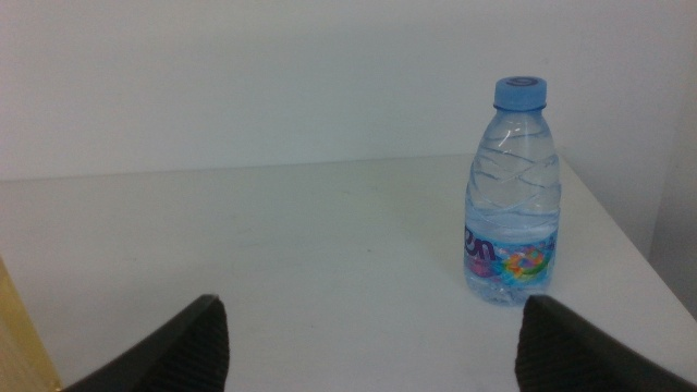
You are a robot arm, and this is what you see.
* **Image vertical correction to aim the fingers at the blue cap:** Up.
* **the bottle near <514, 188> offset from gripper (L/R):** Right 4.2 inches.
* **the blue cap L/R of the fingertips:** Right.
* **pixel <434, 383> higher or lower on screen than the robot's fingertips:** Lower.
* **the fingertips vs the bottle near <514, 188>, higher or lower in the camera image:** Lower.
